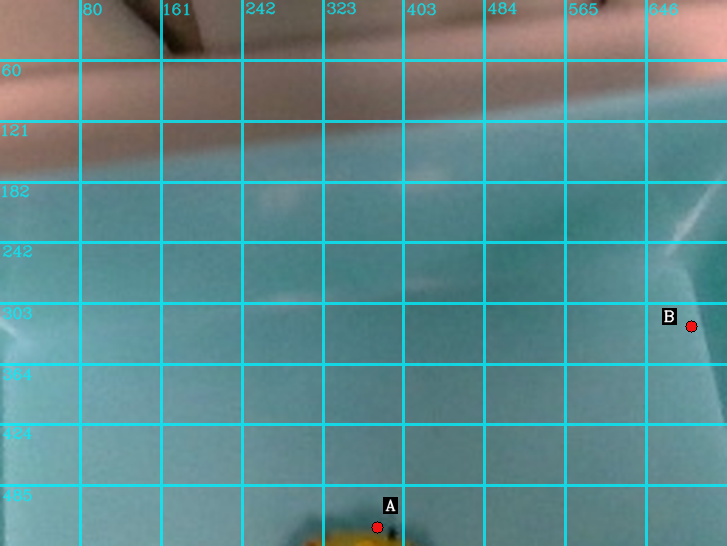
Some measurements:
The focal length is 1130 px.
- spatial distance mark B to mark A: 0.12 m
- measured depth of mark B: 0.36 m
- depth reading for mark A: 0.35 m
